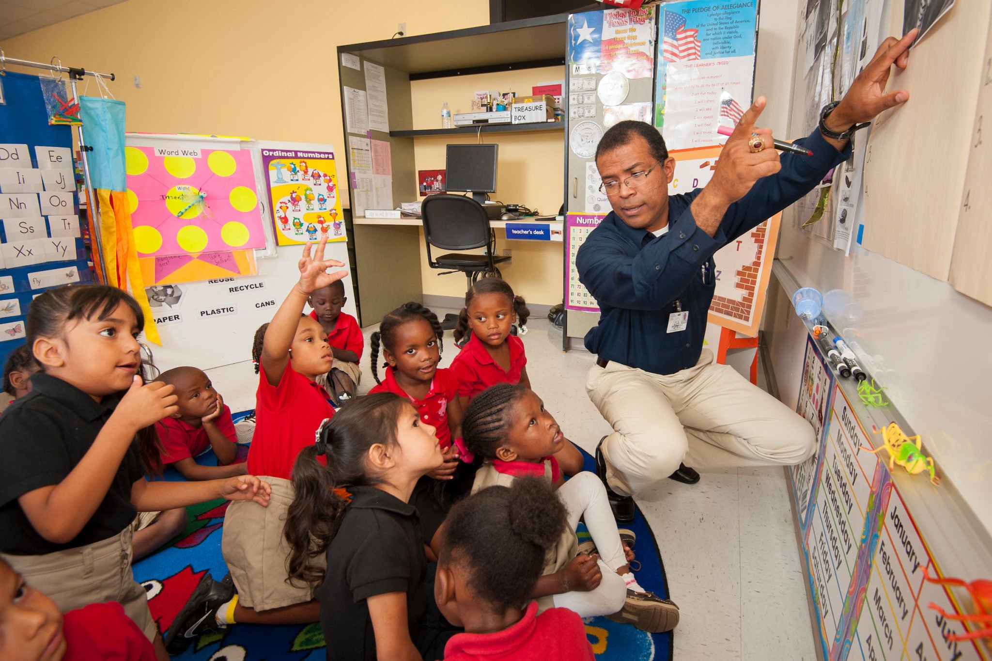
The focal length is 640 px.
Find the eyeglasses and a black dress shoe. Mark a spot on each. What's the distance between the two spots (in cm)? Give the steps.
Eyeglasses: pixel (627, 181), depth ≈ 137.5 cm
Black dress shoe: pixel (614, 498), depth ≈ 158.1 cm
Offset in the image plane ≈ 73.4 cm
Depth offset = 158.1 - 137.5 = 20.6 cm
Total distance = √(offset in the image plane² + depth offset²) = √(73.4² + 20.6²) = 76.2 cm
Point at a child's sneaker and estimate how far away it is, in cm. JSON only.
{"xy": [199, 613], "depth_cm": 126.4}
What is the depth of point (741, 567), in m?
1.426
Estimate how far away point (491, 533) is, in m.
0.897
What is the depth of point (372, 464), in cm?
107.3
